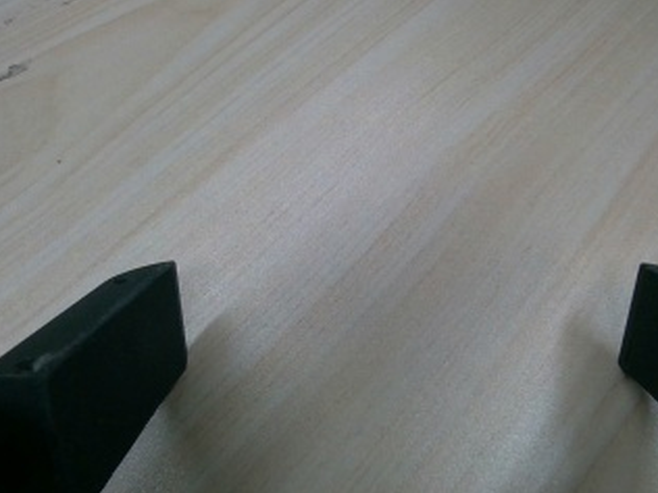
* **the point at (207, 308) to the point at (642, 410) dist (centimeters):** 10.1
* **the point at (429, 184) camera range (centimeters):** 12.2
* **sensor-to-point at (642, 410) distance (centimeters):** 9.2
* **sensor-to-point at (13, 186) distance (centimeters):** 13.0
